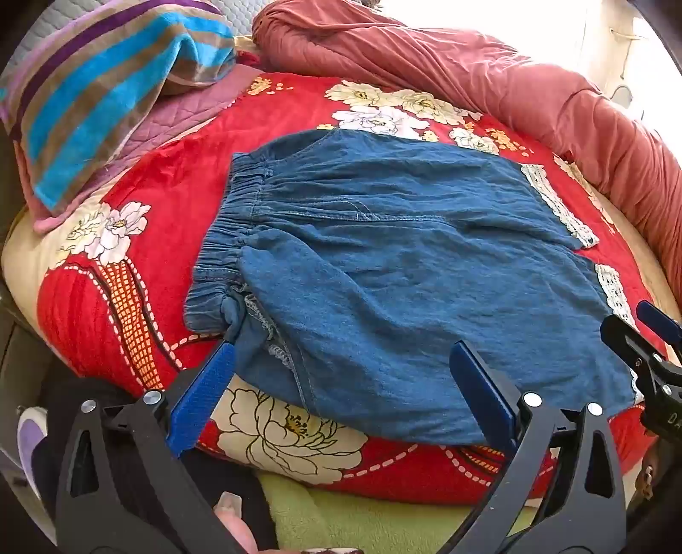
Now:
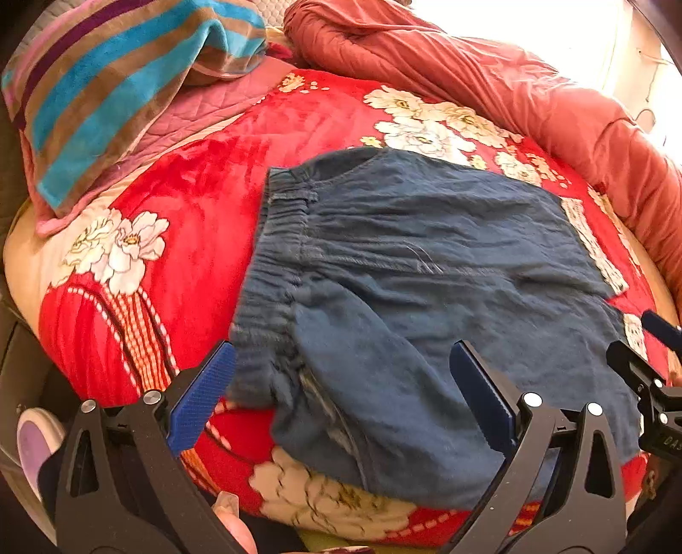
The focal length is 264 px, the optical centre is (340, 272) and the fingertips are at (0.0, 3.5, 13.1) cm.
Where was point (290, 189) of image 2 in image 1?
[249, 168]
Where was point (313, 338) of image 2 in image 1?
[257, 268]
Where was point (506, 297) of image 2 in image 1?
[446, 237]
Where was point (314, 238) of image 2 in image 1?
[266, 200]
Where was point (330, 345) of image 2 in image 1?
[270, 273]
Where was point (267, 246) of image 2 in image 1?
[227, 210]
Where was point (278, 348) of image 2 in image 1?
[229, 279]
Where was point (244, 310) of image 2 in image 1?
[204, 254]
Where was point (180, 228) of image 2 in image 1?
[159, 209]
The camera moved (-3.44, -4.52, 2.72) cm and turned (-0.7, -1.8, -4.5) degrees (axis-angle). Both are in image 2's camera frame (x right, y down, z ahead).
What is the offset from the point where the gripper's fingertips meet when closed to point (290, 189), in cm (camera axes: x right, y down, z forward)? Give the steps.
In image 1: (249, 168)
Lens distortion: too large to triangulate
Depth ≈ 22.9 cm
Right of the camera ≈ -4.5 cm
Down from the camera ≈ -7.6 cm
Offset = (right, down, depth) - fingertips = (-4.5, -7.6, 22.9) - (0.0, 3.5, 13.1) = (-4.5, -11.1, 9.8) cm
Between the fingers? no
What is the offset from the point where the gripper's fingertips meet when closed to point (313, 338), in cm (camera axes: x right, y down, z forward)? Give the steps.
In image 1: (257, 268)
Lens distortion: small
Corrected for the turn = (257, 268) rotated by (0.7, 1.8, 4.5) degrees = (267, 259)
Disparity in y = 259 - 338 = -79 px
Pixels from centre = 259 - 272 = -13 px
Depth = (focal length × move down - pixels from centre × move ahead) / disparity = (264 × (-4.52) - (-13) × 2.72) / (-79) = (-1193.28 - (-35.36)) / (-79) = -1157.92 / (-79) = 14.7 cm
Right of the camera = (x - centre x) × depth / focal length = (313 - 340) × 14.7 / 264 = -1.5 cm
Down from the camera = (y - centre y) × depth / focal length = (338 - 272) × 14.7 / 264 = 3.7 cm
Offset = (right, down, depth) - fingertips = (-1.5, 3.7, 14.7) - (0.0, 3.5, 13.1) = (-1.5, 0.2, 1.6) cm
Between the fingers? maybe
